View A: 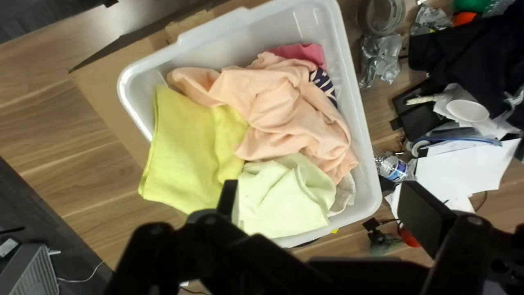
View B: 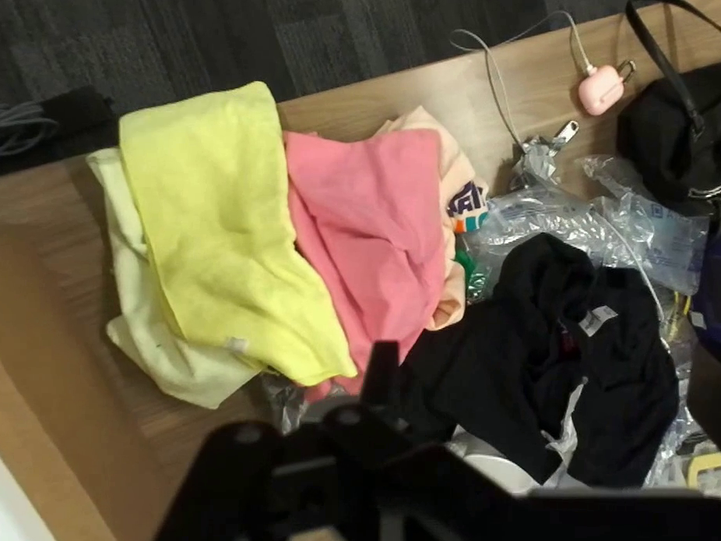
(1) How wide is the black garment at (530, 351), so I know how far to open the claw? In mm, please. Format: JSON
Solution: {"result_mm": 250}
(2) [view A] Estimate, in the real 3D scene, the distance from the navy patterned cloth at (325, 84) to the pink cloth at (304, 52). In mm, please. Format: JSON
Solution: {"result_mm": 53}
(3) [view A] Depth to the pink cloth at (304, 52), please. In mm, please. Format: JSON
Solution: {"result_mm": 418}
